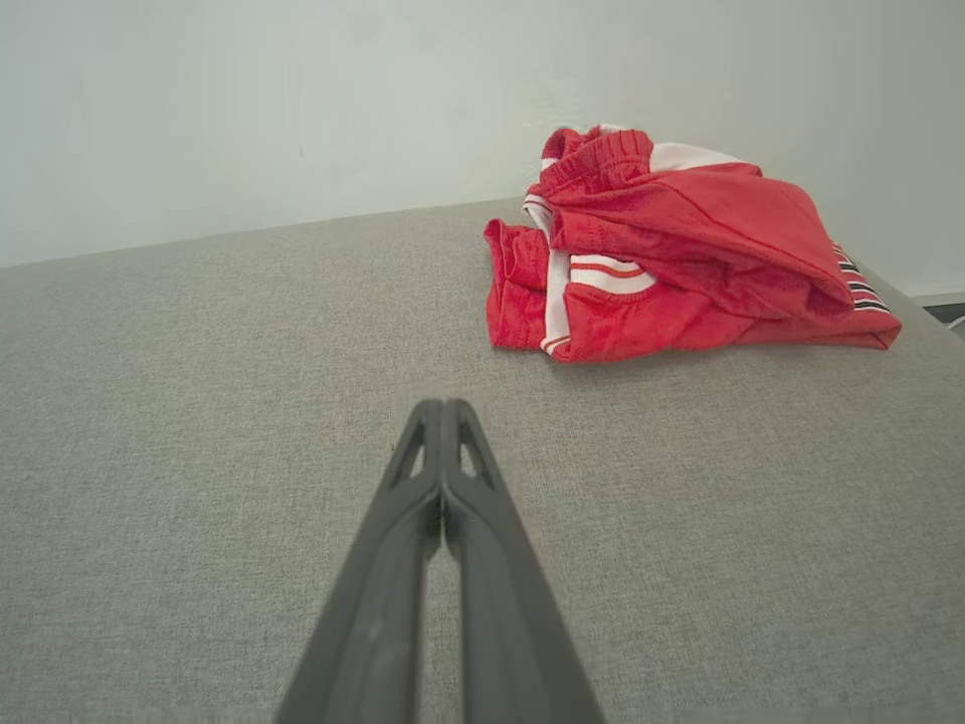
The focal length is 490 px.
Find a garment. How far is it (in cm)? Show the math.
Location: (674, 257)
Opposite edges: (491, 248), (826, 233)
Size in pixels = sqrt((826 - 491)**2 + (248 - 233)**2) = 335 px
Physical size ~ 18.0 cm
Depth = focal length * physical size / size in pixels = 490 * 18.0 / 335 = 26.3 cm
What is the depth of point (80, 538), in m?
0.211
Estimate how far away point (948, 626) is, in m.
0.163
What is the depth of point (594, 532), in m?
0.197
